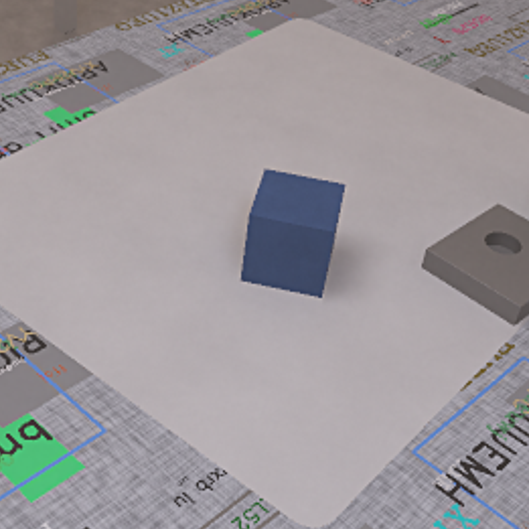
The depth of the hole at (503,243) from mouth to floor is 0.012 meters.
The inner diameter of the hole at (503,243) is 0.025 meters.
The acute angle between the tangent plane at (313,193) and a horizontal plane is 0 deg.
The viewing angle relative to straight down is 51 deg.
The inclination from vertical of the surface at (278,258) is 0 deg.
